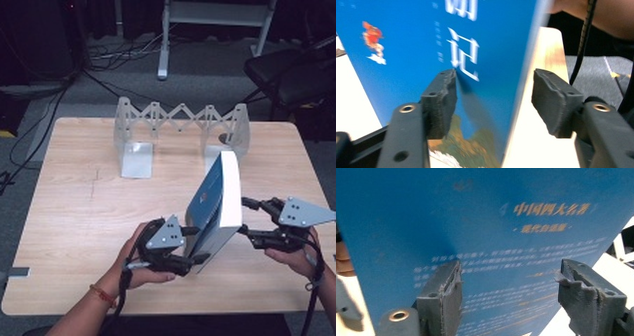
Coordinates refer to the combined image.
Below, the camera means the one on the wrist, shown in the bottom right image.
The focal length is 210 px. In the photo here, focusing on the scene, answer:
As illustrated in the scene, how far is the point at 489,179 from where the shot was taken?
8.7cm

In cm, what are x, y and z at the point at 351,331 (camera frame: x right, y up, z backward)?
(-16.4, -9.8, -25.9)

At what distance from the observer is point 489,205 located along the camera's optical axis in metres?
0.096

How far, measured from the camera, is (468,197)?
89mm

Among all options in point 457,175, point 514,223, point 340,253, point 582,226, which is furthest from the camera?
point 340,253

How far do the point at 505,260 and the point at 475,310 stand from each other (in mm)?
49

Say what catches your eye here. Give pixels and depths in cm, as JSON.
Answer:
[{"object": "back cover", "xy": [481, 241], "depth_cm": 10.9}]

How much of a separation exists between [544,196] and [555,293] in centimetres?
11.8

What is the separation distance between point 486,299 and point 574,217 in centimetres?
7.8

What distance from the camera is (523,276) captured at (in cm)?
14.8

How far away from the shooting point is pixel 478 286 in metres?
0.133

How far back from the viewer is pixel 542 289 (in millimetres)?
177

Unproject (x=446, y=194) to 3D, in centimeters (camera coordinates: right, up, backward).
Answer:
(-1.5, 2.2, -8.5)

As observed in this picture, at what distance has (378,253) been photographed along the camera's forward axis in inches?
3.52

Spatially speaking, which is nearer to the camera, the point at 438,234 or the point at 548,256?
the point at 438,234

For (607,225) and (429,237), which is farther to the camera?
(607,225)

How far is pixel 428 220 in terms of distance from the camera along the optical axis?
0.291 ft
